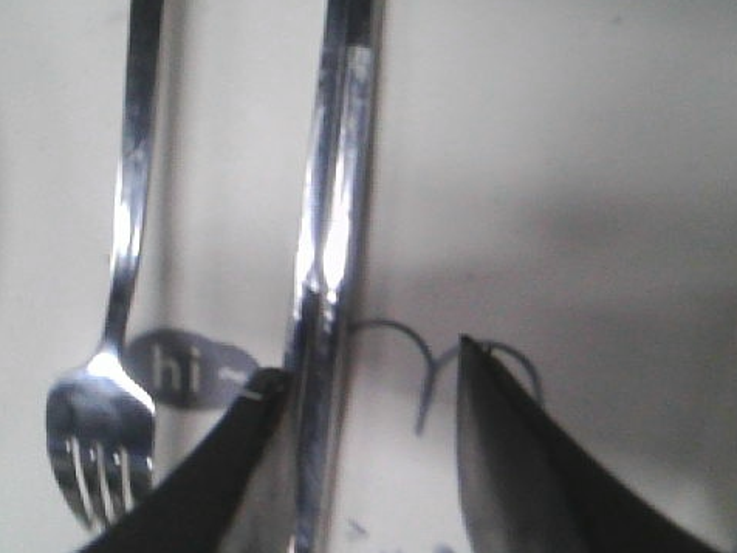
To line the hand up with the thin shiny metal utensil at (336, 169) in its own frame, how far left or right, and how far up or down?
left 9 mm / up 26 mm
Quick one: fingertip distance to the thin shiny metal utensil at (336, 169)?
55 mm
